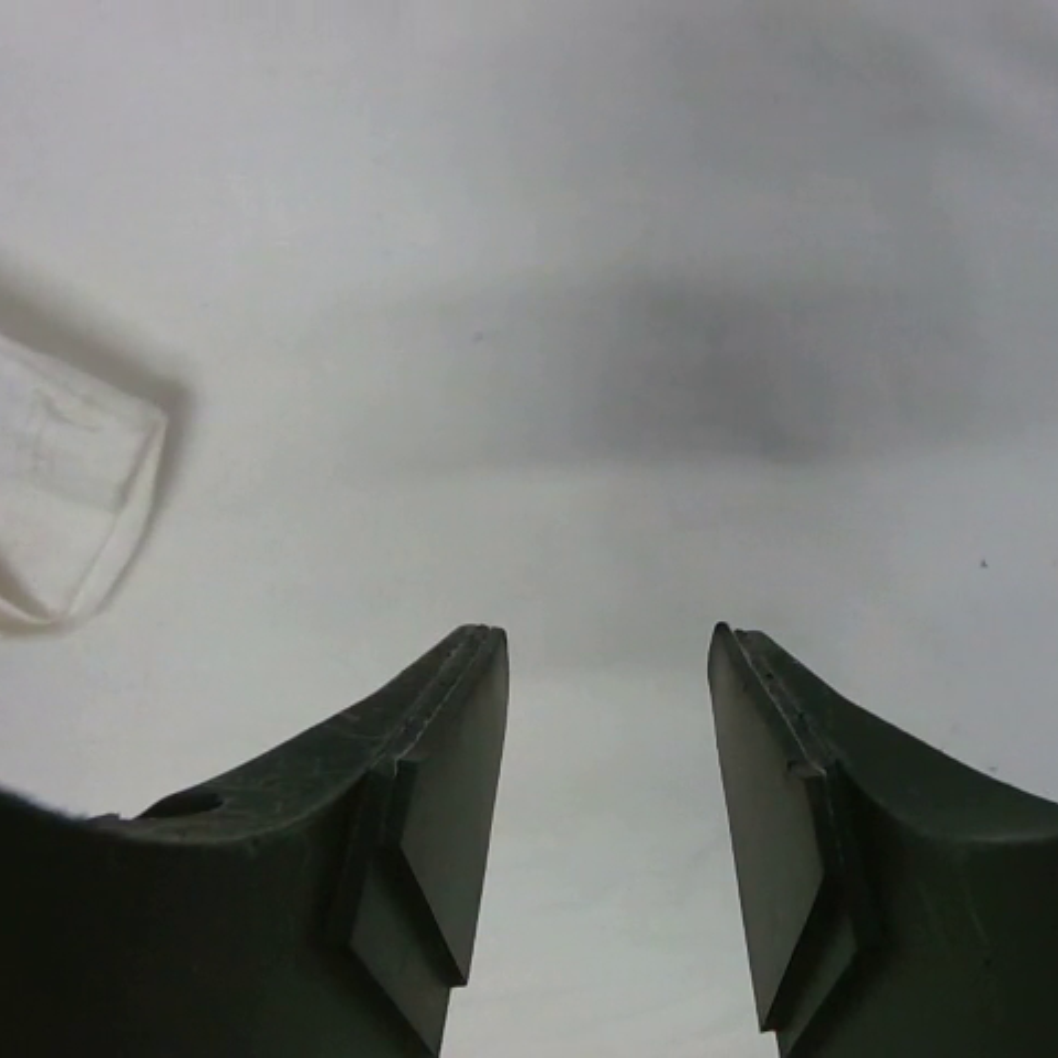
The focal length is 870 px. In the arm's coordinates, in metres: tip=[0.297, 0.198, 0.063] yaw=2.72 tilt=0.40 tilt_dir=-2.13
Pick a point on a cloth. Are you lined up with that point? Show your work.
Cloth: pixel (34, 461)
Where the gripper would land: (581, 494)
Gap right in the image ≈ -0.120 m
Gap up in the image ≈ 0.010 m
Image right, in the arm's axes = (cos(yaw), sin(yaw)) = (cos(2.72), sin(2.72)) = (-0.912, 0.409)
Image up, in the arm's axes = (-sin(yaw), cos(yaw)) = (-0.409, -0.912)
Move = gap right × image right + gap up × image up = -0.120 × (-0.912, 0.409) + 0.010 × (-0.409, -0.912) = (0.105, -0.058) m
Target = tip + move = (0.297, 0.198) + (0.105, -0.058) = (0.402, 0.140) m
Distance to move = √(0.105² + (-0.058)²) = 0.120 m
Lined up (within 0.02 m)? 0.120 ≥ 0.02, so no
